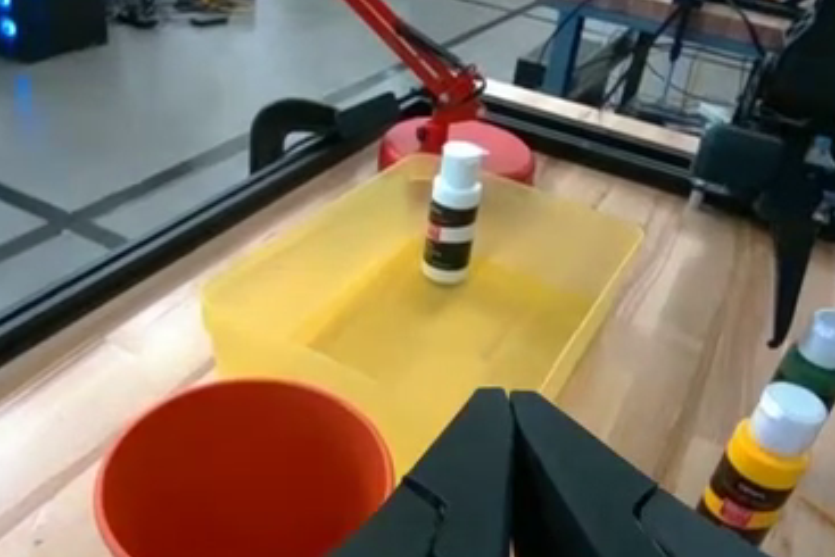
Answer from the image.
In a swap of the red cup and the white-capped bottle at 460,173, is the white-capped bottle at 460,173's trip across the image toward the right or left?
Left.
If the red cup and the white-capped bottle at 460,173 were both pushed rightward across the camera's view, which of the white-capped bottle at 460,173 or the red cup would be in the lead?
The white-capped bottle.
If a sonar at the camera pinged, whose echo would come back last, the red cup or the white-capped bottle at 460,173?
The white-capped bottle.
